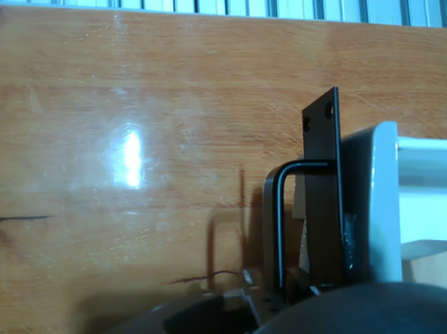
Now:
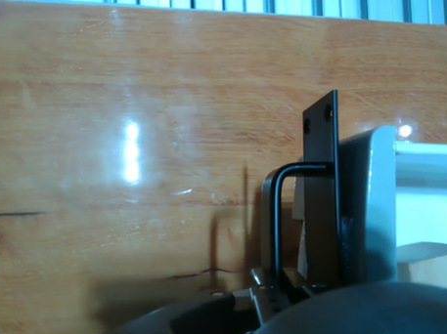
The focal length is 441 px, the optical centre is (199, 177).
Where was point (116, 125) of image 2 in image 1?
[123, 128]
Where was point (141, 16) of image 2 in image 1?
[146, 20]
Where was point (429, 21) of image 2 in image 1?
[427, 25]
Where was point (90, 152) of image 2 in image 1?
[97, 155]
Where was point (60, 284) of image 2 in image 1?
[68, 288]
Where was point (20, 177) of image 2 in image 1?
[27, 180]
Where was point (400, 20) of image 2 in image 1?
[399, 24]
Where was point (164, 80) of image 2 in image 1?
[170, 83]
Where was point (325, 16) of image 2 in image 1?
[326, 19]
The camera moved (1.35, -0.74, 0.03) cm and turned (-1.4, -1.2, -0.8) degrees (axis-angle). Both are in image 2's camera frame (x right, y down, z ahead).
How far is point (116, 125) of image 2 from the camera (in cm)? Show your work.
Same point in image 1: (123, 128)
Lens distortion: small
Corrected for the turn = (123, 128) rotated by (1.4, 1.2, 0.8) degrees = (133, 116)
Disparity in x = 133 − 116 = 17 px
Pixels from centre = 133 − 199 = -66 px
Depth = (focal length × move right − pixels from centre × move ahead) ÷ disparity = (441 × 1.35 − (-66) × 0.03) ÷ 17 = (595.35 − (-1.98)) ÷ 17 = 597.33 ÷ 17 = 35.1 cm
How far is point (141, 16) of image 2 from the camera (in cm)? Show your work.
Same point in image 1: (146, 20)
Lens distortion: small
Corrected for the turn = (146, 20) rotated by (1.4, 1.2, 0.8) degrees = (157, 7)
Disparity in x = 157 − 141 = 16 px
Pixels from centre = 157 − 199 = -42 px
Depth = (focal length × move right − pixels from centre × move ahead) ÷ disparity = (441 × 1.35 − (-42) × 0.03) ÷ 16 = (595.35 − (-1.26)) ÷ 16 = 596.61 ÷ 16 = 37.3 cm
